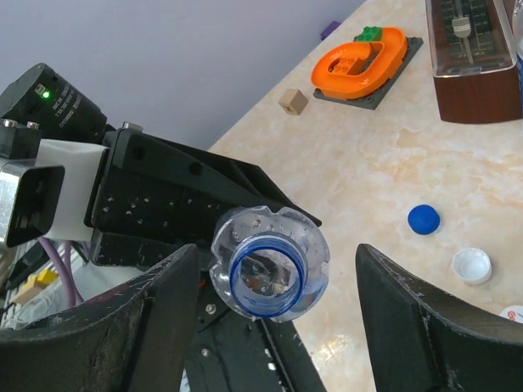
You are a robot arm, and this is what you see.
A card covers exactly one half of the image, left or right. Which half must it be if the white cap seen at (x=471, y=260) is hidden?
Right.
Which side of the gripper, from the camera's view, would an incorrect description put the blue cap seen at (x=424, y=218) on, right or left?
Left.
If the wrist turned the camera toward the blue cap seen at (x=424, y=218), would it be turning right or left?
Right.
